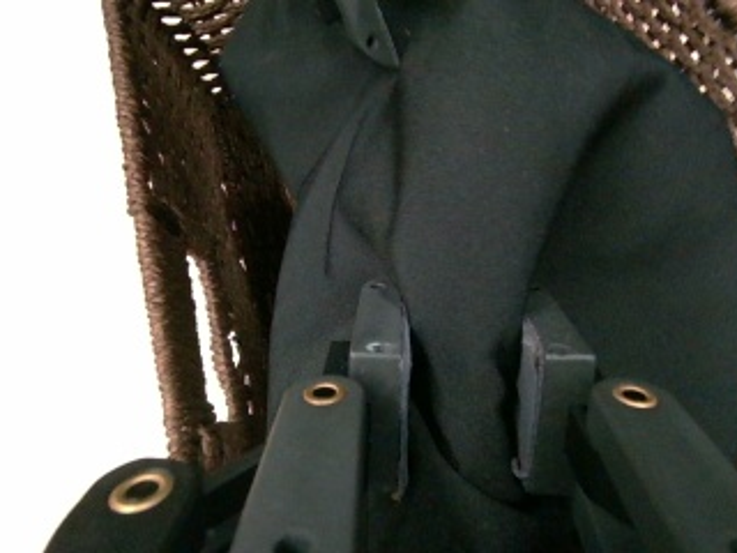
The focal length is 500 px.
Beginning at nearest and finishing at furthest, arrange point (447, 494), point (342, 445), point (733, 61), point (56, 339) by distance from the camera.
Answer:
point (342, 445) → point (447, 494) → point (733, 61) → point (56, 339)

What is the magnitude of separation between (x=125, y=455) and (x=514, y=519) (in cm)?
26.4

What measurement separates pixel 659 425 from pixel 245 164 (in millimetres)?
306

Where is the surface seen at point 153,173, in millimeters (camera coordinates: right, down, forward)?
(-87, -42, 208)

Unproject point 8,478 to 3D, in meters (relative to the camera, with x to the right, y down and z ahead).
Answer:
(-0.200, 0.112, 0.290)

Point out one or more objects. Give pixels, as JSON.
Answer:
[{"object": "cloth", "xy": [512, 173]}]

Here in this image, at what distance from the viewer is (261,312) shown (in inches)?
11.21

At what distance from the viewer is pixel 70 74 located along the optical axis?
0.383m

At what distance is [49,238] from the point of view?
1.114 feet

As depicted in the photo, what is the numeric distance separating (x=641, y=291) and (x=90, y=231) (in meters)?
0.331

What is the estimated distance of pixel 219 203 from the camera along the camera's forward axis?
289mm

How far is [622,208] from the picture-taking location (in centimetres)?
12.4

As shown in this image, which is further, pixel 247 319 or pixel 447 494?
pixel 247 319

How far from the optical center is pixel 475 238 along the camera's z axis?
0.305ft

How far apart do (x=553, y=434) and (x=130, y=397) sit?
0.279 meters

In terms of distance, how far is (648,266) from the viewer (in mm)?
125

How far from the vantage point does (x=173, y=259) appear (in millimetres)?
200

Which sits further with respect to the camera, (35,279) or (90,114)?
(90,114)
